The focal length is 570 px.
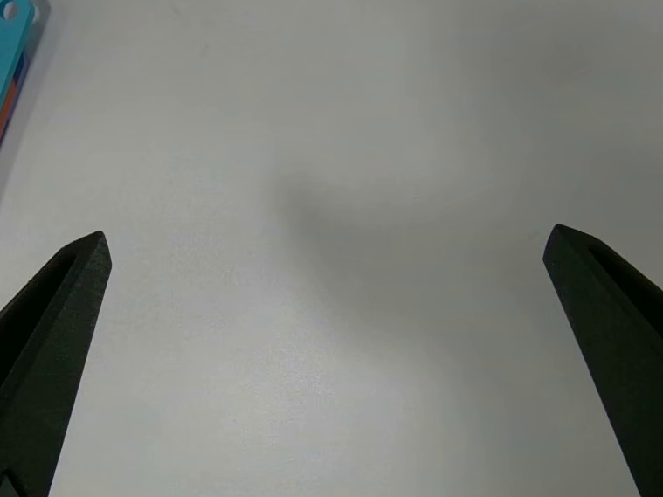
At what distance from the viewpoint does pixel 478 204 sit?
225 mm

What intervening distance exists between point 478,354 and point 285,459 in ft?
0.288

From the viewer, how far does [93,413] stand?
237 millimetres

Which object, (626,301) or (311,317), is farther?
(311,317)

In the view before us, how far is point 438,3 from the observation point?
0.229 meters

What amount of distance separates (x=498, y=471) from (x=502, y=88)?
0.147 metres

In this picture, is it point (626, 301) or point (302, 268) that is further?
point (302, 268)

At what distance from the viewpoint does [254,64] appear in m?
0.235

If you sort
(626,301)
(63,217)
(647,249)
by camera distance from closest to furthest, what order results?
(626,301)
(647,249)
(63,217)

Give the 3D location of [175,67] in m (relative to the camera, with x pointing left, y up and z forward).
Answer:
(0.066, 0.076, 0.238)

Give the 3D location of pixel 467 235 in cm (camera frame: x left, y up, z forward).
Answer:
(-5.2, 0.5, 22.5)

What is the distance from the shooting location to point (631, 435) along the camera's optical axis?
0.094 metres

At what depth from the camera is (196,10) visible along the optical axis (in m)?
0.238

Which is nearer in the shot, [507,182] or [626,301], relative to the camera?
[626,301]

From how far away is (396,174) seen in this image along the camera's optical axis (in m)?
0.228

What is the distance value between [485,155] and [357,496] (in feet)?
0.469

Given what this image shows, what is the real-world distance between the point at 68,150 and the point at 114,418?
0.389 feet

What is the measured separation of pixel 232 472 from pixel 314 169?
0.129 metres

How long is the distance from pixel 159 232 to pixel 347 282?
0.082 m

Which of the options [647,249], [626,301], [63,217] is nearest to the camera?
[626,301]

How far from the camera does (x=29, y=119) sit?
0.800 ft

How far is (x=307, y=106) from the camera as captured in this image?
23.2 cm

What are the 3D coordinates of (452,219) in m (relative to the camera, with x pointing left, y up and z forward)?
(-0.046, 0.011, 0.226)
